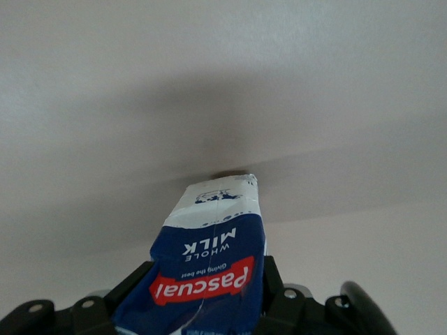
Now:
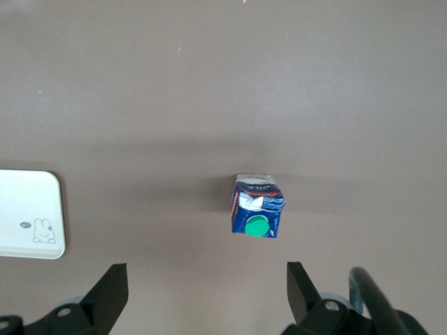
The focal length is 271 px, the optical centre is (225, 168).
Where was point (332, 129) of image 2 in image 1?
[366, 66]
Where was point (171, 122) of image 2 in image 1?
[49, 116]
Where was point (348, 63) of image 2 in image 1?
out of view
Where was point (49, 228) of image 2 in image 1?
out of view
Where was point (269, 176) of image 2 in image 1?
[255, 181]
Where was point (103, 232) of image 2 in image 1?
[14, 306]
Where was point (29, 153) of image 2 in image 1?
out of view
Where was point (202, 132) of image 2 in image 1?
[110, 123]
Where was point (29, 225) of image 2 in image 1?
out of view
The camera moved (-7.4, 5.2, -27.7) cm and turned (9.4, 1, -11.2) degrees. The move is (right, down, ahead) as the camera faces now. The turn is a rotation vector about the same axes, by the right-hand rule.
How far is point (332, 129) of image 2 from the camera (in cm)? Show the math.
In image 1: (366, 66)
Lens distortion: small
Without the rotation = (366, 66) rotated by (-9.4, -1, 11.2) degrees = (367, 142)
Parallax in x = 367 - 332 = 35 px
Pixels from centre = 367 - 225 = 142 px
Depth = (focal length × move right - pixels from centre × move ahead) / parallax = (271 × (-7.4) - 142 × (-27.7)) / 35 = (-2005.4 - (-3933.4)) / 35 = 1928 / 35 = 55.1 cm
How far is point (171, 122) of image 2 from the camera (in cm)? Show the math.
In image 1: (49, 116)
Lens distortion: small
Without the rotation = (49, 116) rotated by (-9.4, -1, 11.2) degrees = (56, 128)
Parallax in x = 56 - 171 = -115 px
Pixels from centre = 56 - 225 = -169 px
Depth = (focal length × move right - pixels from centre × move ahead) / parallax = (271 × (-7.4) - (-169) × (-27.7)) / (-115) = (-2005.4 - 4681.3) / (-115) = -6686.7 / (-115) = 58.1 cm
